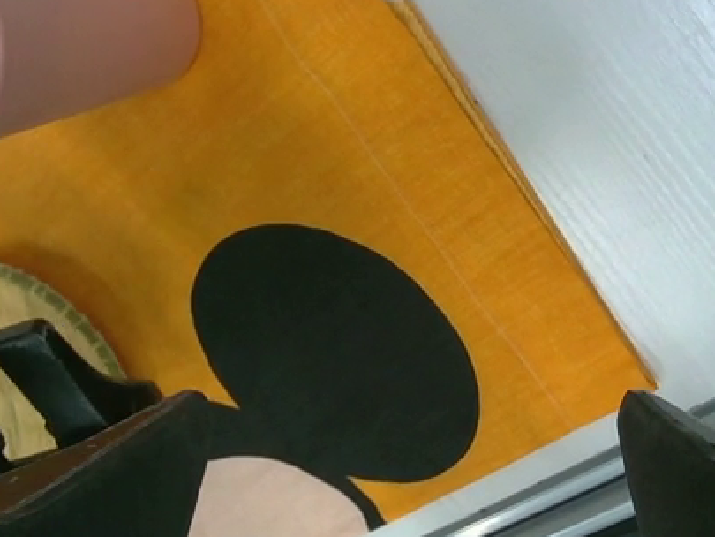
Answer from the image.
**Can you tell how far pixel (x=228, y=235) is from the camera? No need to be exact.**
36 centimeters

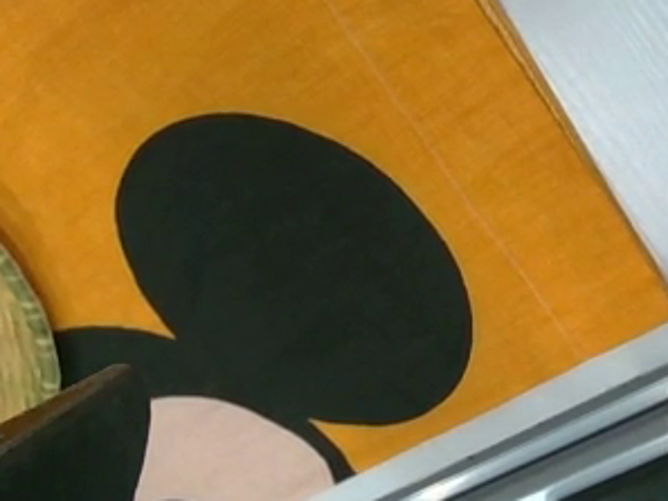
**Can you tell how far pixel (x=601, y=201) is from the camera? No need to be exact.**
32 centimeters

